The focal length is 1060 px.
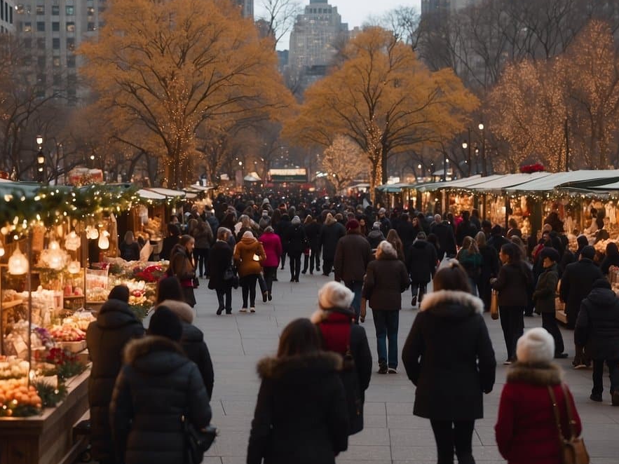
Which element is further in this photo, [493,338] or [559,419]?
[493,338]

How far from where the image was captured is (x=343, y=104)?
59.4 m

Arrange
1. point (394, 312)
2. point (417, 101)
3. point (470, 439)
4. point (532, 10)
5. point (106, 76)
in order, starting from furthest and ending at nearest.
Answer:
1. point (532, 10)
2. point (417, 101)
3. point (106, 76)
4. point (394, 312)
5. point (470, 439)

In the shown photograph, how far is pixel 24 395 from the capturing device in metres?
8.43

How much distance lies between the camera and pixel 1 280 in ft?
37.6

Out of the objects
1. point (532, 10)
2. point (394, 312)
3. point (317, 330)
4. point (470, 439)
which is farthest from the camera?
point (532, 10)

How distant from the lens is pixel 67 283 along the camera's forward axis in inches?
580

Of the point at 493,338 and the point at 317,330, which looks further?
the point at 493,338

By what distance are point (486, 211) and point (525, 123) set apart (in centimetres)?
1994

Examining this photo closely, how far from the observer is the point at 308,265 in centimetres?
3242

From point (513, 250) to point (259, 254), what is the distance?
7124 millimetres

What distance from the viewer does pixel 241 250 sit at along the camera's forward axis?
788 inches

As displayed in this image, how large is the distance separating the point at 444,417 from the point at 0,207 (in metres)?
3.90

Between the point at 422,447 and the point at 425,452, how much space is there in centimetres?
19

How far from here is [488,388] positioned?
7657 mm

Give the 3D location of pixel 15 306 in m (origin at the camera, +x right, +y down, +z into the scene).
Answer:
(-3.40, 0.86, 12.24)

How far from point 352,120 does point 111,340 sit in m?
53.1

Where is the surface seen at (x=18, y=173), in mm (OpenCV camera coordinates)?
(-14985, -3015, 54472)

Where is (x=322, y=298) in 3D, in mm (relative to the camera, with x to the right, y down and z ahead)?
(98, 487, 7835)

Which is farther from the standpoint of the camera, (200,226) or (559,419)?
(200,226)

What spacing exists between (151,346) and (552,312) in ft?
30.3

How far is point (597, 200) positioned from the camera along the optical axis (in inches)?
949

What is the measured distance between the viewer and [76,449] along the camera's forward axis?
9.38 m
